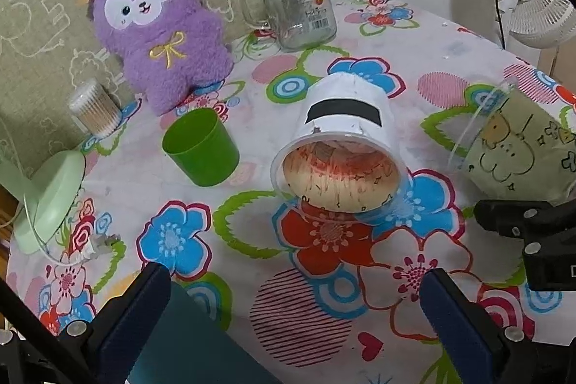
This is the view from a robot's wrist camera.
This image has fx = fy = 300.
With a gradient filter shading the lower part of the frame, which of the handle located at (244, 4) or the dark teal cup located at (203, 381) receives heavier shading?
The dark teal cup.
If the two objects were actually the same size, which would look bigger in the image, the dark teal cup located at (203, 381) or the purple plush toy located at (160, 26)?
The dark teal cup.
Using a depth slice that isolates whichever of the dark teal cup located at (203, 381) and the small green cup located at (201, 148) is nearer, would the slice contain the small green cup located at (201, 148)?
No.
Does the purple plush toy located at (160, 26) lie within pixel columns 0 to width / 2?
Yes.
